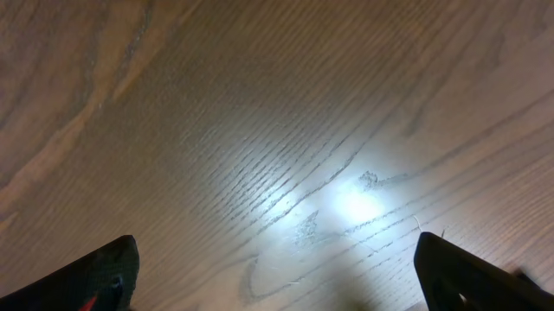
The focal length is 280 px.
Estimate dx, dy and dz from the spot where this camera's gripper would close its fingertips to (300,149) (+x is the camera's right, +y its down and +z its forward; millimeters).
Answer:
(22, -38, 134)

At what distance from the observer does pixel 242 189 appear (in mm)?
241

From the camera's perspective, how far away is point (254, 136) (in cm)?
22.3

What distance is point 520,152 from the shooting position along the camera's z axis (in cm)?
23.4

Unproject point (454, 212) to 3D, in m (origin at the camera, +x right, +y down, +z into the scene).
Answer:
(0.165, 0.053, 0.255)

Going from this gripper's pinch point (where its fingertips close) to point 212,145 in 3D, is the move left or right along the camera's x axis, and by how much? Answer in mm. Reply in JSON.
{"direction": "left", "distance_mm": 49}

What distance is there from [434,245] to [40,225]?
0.311 metres

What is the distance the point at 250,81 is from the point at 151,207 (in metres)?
0.140

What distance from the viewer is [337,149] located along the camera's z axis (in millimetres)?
229

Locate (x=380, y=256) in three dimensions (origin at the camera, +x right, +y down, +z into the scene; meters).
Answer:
(0.103, 0.099, 0.272)

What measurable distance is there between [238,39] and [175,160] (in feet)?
0.352

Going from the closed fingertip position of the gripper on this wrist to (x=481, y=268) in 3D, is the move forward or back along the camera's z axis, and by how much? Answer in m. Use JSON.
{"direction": "back", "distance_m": 0.024}

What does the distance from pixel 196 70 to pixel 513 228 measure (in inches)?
12.50

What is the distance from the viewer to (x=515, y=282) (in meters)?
0.066

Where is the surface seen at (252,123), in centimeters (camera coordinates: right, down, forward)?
(-1.7, -2.4, 21.9)

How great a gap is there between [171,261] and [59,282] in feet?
0.730

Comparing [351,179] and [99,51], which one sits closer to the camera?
[99,51]

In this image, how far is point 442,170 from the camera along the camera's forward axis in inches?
9.39

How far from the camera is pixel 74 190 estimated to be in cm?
23.8

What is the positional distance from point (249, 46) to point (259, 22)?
0.056 ft

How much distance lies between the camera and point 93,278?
7.3 cm

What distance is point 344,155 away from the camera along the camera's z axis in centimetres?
23.1

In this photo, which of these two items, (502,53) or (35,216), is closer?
(502,53)

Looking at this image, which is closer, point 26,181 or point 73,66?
point 73,66

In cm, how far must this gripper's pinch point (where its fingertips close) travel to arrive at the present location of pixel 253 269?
19.6
